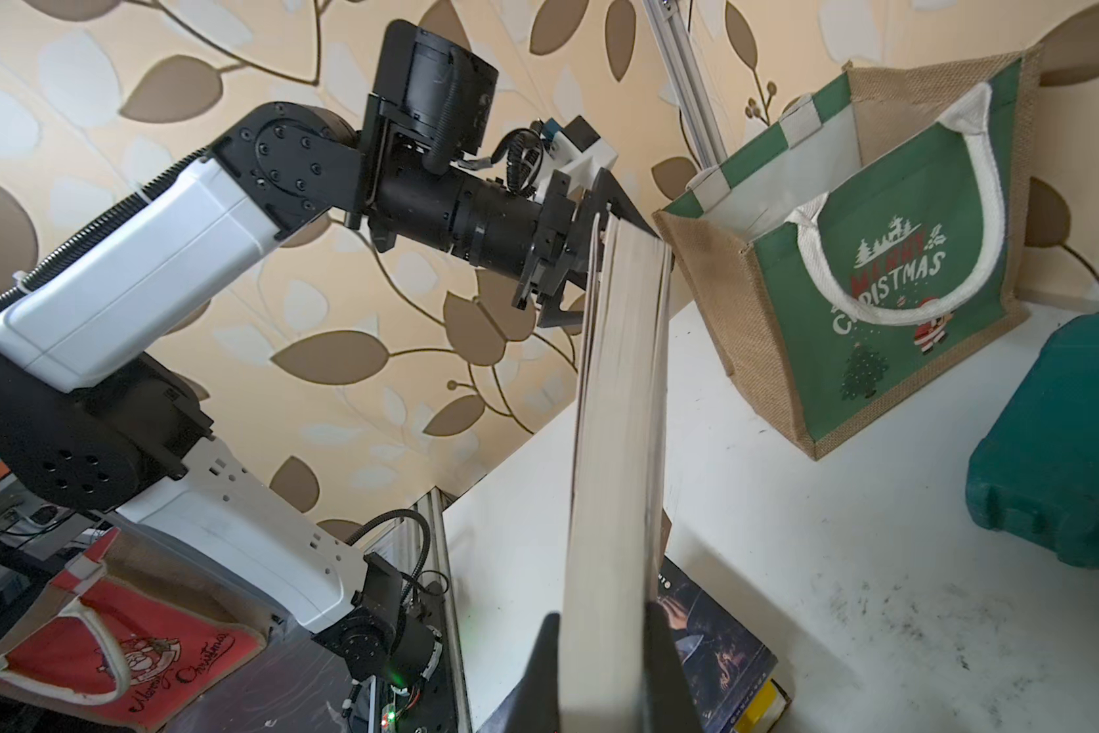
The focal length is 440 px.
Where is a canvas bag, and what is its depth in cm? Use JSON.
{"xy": [848, 239], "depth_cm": 35.6}
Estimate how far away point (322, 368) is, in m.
0.68
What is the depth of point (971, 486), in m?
0.33
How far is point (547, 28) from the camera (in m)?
0.64
